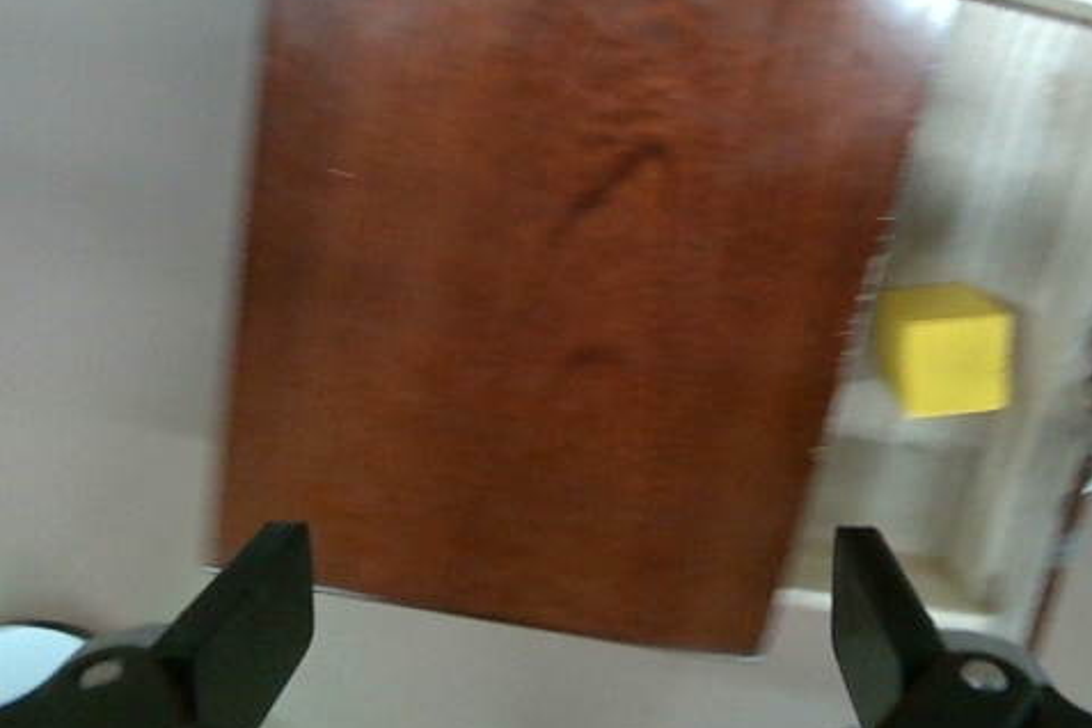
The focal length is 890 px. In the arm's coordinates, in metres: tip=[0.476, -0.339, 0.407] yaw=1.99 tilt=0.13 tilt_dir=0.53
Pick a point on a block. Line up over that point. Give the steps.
Block: pixel (944, 335)
Going straight down, the gripper lands at: (594, 280)
Error right in the picture ~ 0.163 m
Error up in the picture ~ -0.043 m
Picture right, in the arm's axes = (cos(yaw), sin(yaw)) = (cos(1.99), sin(1.99)) = (-0.407, 0.913)
Picture up, in the arm's axes = (-sin(yaw), cos(yaw)) = (-0.913, -0.407)
Move = error right * picture right + error up * picture up = 0.163 * (-0.407, 0.913) + (-0.043) * (-0.913, -0.407) = (-0.027, 0.166) m
Target = tip + move = (0.476, -0.339) + (-0.027, 0.166) = (0.449, -0.173) m
Length of the move = sqrt((-0.027)**2 + 0.166**2) = 0.168 m
Lined up already (within 0.02 m)? 0.168 >= 0.02, so no
